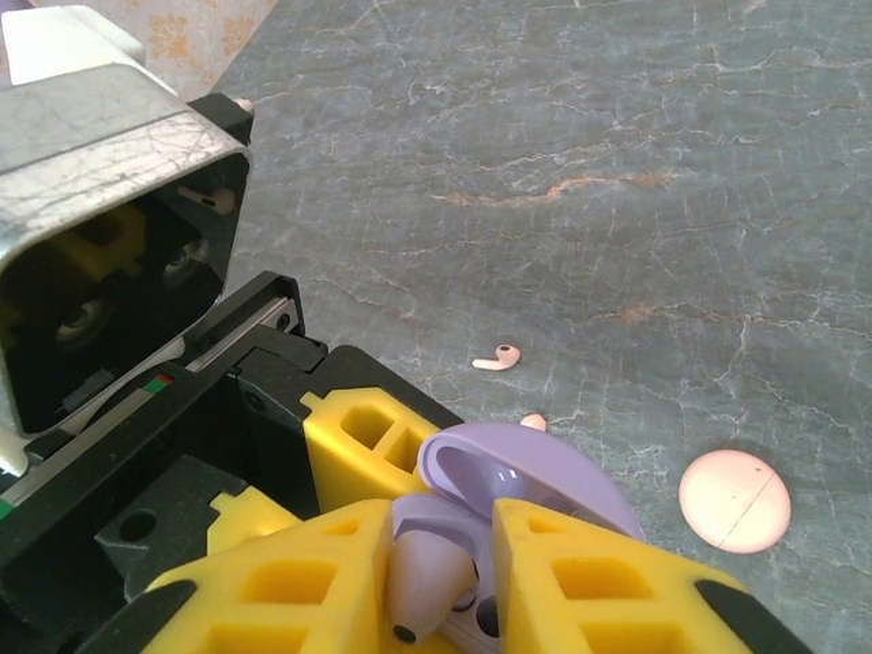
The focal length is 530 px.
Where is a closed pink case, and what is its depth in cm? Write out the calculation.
Location: (736, 500)
Edges: (699, 536), (770, 466)
Size in the image = sqrt((770 - 699)^2 + (536 - 466)^2) = 100 px
Real size ≈ 4.9 cm
Depth = focal length * real size / size in the image = 530 * 4.9 / 100 = 26.0 cm
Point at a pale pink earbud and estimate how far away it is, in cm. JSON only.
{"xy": [499, 360], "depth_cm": 34.8}
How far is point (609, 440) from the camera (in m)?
0.311
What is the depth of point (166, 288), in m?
0.086
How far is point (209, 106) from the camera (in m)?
0.095
